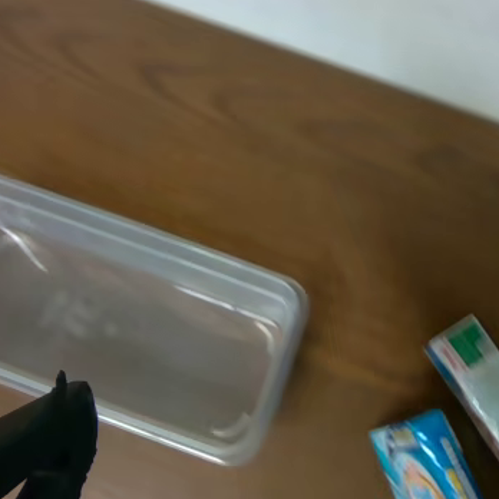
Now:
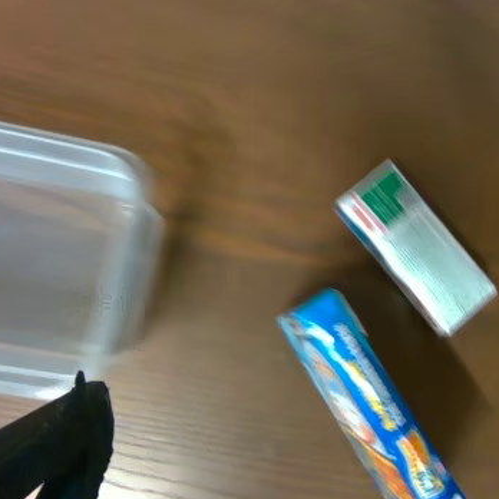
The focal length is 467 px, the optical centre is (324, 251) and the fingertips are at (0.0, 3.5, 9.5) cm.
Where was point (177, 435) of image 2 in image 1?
out of view
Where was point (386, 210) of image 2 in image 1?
[468, 354]
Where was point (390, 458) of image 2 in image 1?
out of view
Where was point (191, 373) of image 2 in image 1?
[293, 470]
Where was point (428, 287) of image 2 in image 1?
out of view
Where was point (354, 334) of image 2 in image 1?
[454, 448]
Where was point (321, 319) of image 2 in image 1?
[430, 431]
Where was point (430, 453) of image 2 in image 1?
out of view
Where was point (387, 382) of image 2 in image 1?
[478, 495]
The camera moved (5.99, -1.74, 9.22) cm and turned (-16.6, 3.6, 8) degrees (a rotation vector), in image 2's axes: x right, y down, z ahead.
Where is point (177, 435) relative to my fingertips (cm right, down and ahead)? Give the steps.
Match in image 1: out of view, so can't triangulate
Depth ≈ 31.9 cm
Right of the camera = (x − centre x) × depth / focal length = (177 − 324) × 31.9 / 467 = -10.0 cm
Down from the camera = (y − centre y) × depth / focal length = (435 − 251) × 31.9 / 467 = 12.6 cm
Offset = (right, down, depth) − fingertips = (-10.0, 12.6, 31.9) − (0.0, 3.5, 9.5) = (-10.0, 9.1, 22.4) cm
Between the fingers? no
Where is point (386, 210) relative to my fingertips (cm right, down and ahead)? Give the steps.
Match in image 1: (468, 354)
Lens distortion: small
With the camera's turn undone = (468, 354) rotated by (16.6, -3.6, -8) degrees = (438, 199)
Shift in x = 438 − 386 = 52 px
Pixels from centre = 438 − 324 = 114 px
Depth = (focal length × move right − pixels from centre × move ahead) / shift = (467 × 5.99 − 114 × 9.22) / 52 = (2797.33 − 1051.08) / 52 = 1746.25 / 52 = 33.6 cm
Right of the camera = (x − centre x) × depth / focal length = (386 − 324) × 33.6 / 467 = 4.5 cm
Down from the camera = (y − centre y) × depth / focal length = (210 − 251) × 33.6 / 467 = -2.9 cm
Offset = (right, down, depth) − fingertips = (4.5, -2.9, 33.6) − (0.0, 3.5, 9.5) = (4.5, -6.4, 24.1) cm
Between the fingers? no
